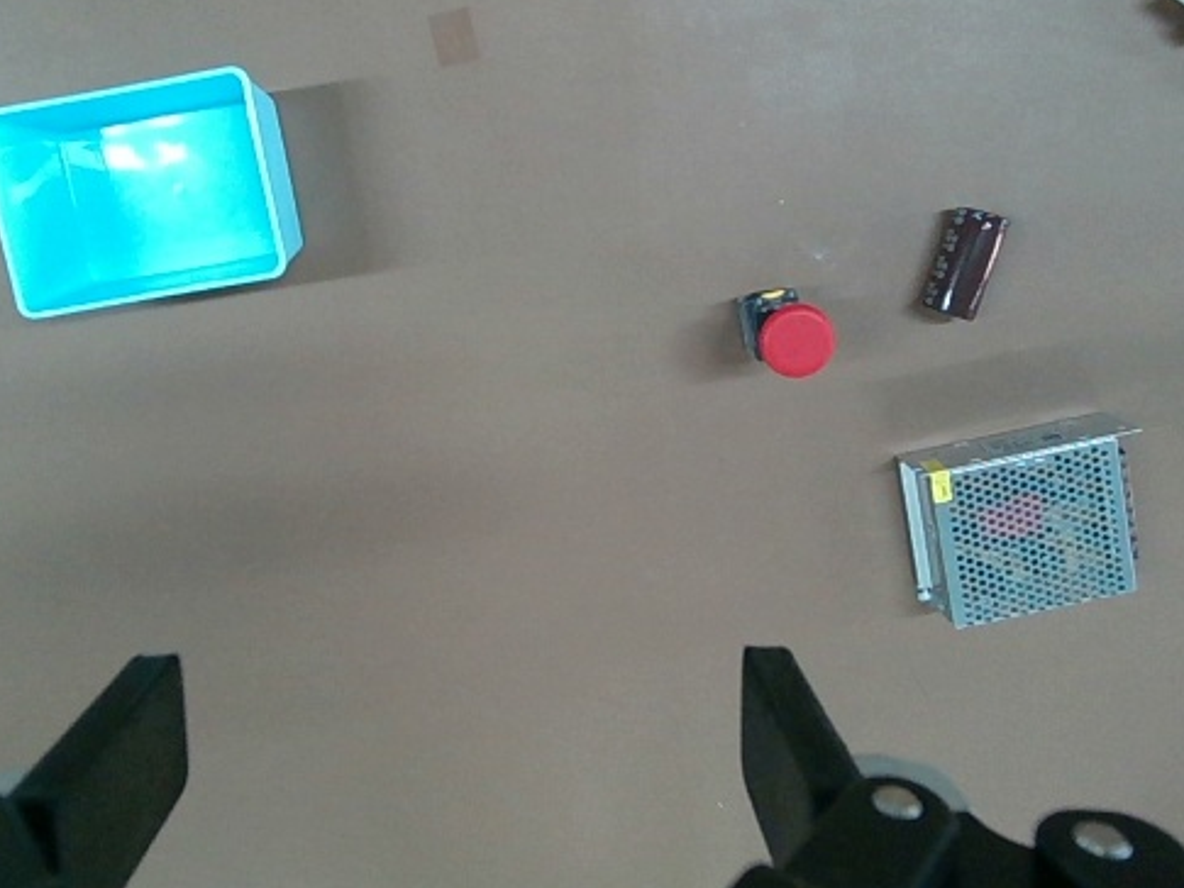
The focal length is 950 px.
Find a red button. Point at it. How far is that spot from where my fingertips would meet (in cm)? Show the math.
Where the fingertips would meet: pixel (468, 673), depth: about 16.4 cm
Red button: pixel (799, 330), depth: about 48.6 cm
Forward = object depth - fingertip depth = 48.6 - 16.4 = 32.2 cm
Right of the fingertips: about 15.0 cm
Down from the fingertips: about -5.5 cm
Total distance = sqrt(forward^2 + right^2 + down^2) = sqrt(32.2^2 + 15.0^2 + (-5.5)^2) = 35.9 cm
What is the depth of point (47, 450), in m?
0.573
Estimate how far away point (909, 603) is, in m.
0.587
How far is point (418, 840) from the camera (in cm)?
61.2
